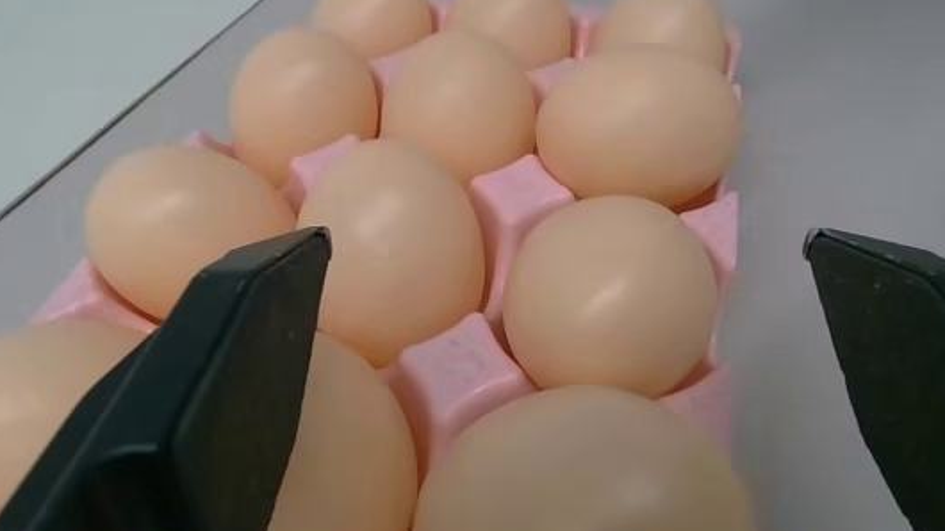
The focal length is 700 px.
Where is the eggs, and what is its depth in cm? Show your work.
Position in the image: (616, 289)
Edge pixels: (508, 285), (717, 304)
Size in the image = sqrt((717 - 508)**2 + (304 - 285)**2) = 210 px
True size ~ 3.8 cm
Distance from the camera = focal length * true size / size in the image = 700 * 3.8 / 210 = 12.7 cm
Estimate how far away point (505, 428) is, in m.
0.10
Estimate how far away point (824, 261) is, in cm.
9.7
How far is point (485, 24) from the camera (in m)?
0.19
